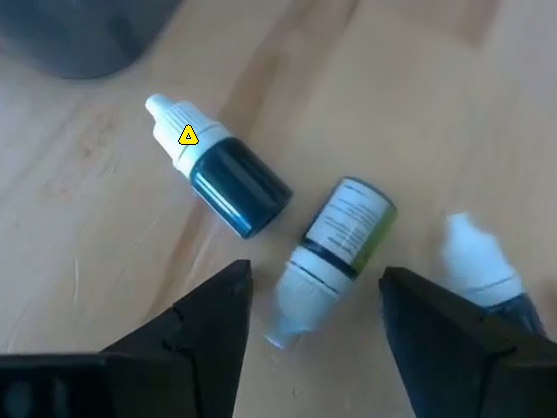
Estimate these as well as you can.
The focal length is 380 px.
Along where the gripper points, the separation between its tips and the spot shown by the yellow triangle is 0.6 inches.
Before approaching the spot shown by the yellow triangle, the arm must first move 1.5 inches to the left and 1.6 inches up.
